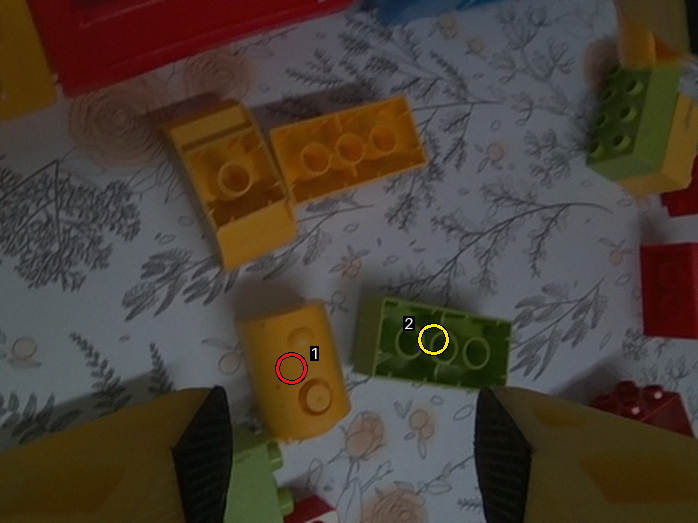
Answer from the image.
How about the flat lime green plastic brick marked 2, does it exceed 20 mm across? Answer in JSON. {"estimate": true}
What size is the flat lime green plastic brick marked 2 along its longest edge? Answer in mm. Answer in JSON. {"estimate_mm": 66}
